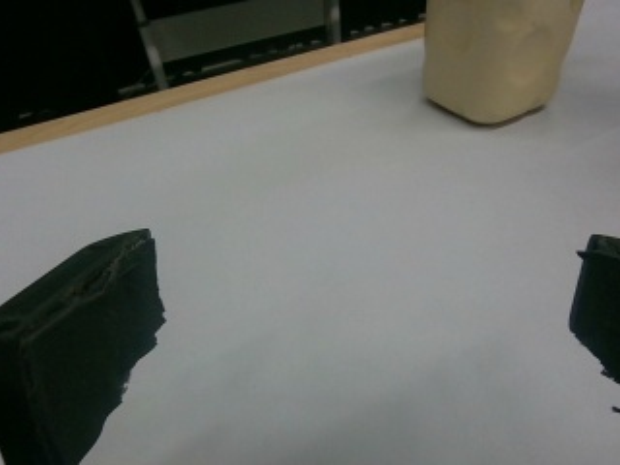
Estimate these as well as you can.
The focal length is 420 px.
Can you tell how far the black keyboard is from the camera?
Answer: I can't spot any black keyboard.
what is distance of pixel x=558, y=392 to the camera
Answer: 15.7 cm
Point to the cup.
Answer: x=498, y=51
